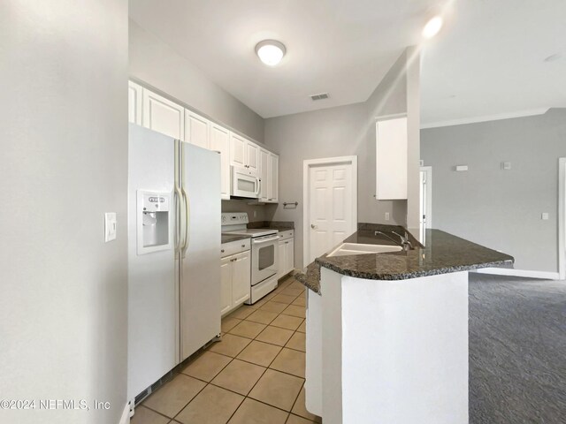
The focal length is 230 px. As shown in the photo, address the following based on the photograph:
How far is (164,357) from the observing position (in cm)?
164

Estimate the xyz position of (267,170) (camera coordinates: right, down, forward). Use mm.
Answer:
(-266, -723, 4043)

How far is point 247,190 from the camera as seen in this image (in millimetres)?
3422

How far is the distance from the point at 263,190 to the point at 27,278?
334cm

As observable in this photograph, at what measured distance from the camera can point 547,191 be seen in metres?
4.05

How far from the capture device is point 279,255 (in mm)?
3738

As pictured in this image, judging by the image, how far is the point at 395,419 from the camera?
914 mm

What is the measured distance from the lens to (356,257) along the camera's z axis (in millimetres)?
985

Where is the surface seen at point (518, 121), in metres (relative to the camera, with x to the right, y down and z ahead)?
(4.23, -1.63, 4.21)

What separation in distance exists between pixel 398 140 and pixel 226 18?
213 centimetres

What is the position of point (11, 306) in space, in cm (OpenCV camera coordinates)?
(-65, 22, 56)

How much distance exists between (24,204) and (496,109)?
5.86 meters

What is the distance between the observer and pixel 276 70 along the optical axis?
2.99m

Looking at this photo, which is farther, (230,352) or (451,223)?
(451,223)

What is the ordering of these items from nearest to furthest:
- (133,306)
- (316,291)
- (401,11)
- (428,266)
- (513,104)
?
(428,266) → (316,291) → (133,306) → (401,11) → (513,104)

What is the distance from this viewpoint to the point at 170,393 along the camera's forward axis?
158 centimetres

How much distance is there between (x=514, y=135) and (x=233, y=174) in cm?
502

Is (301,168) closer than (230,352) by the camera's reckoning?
No

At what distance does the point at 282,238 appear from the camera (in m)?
3.85

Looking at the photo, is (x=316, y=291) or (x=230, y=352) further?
(x=230, y=352)

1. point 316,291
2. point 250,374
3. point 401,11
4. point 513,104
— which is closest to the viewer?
point 316,291

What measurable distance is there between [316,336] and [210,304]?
122 centimetres

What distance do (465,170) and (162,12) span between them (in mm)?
5218
